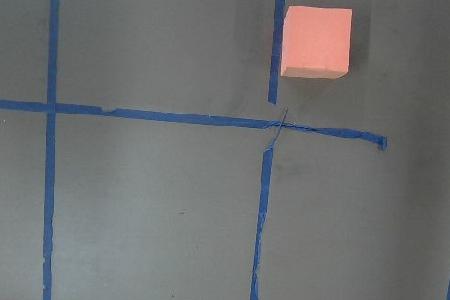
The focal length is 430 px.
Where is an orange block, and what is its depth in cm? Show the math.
Position in the image: (317, 32)
Edges: (283, 40), (349, 44)
Apparent size = √((349 − 283)² + (44 − 40)²) = 66 px
Physical size ≈ 6.6 cm
Distance from the camera = focal length × physical size ÷ apparent size = 430 × 6.6 ÷ 66 = 43.0 cm
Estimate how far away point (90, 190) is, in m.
0.490
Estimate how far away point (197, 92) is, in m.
0.479
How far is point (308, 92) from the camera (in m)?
0.484
